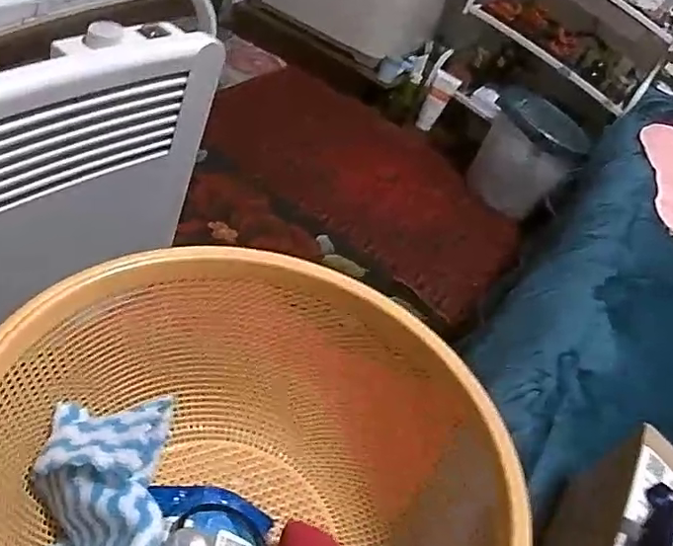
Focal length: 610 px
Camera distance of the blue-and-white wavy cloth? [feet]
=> 0.8
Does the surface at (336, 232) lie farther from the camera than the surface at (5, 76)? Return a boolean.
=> true
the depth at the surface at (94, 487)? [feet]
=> 0.8
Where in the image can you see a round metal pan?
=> round metal pan not found
